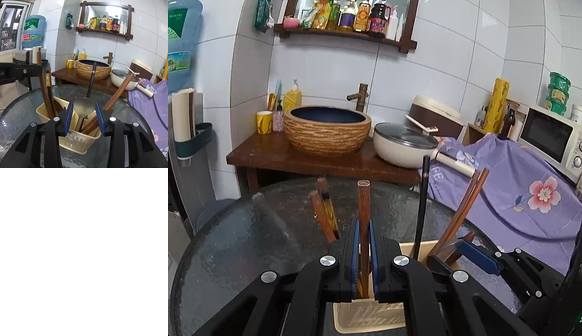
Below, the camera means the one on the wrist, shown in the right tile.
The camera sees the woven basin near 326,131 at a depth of 65 cm.
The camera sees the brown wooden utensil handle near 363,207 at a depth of 13 cm.
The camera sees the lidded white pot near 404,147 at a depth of 71 cm.
